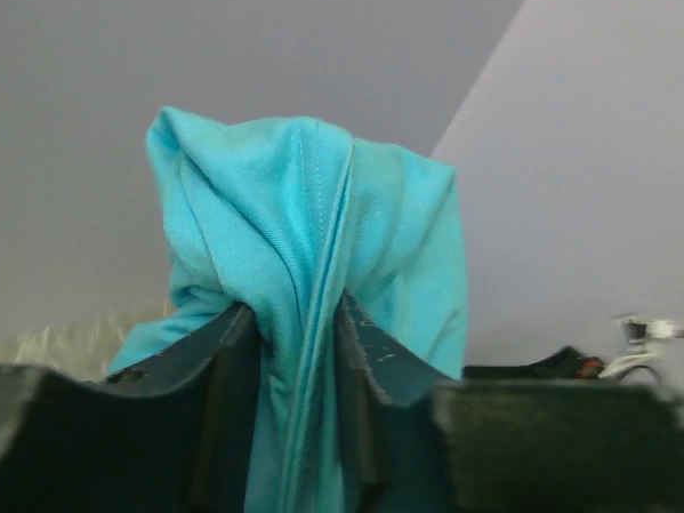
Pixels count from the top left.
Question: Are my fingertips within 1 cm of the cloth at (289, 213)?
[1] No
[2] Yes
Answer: [1] No

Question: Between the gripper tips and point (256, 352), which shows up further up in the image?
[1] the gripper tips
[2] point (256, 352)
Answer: [1] the gripper tips

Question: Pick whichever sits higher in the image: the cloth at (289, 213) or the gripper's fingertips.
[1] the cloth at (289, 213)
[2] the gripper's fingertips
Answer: [1] the cloth at (289, 213)

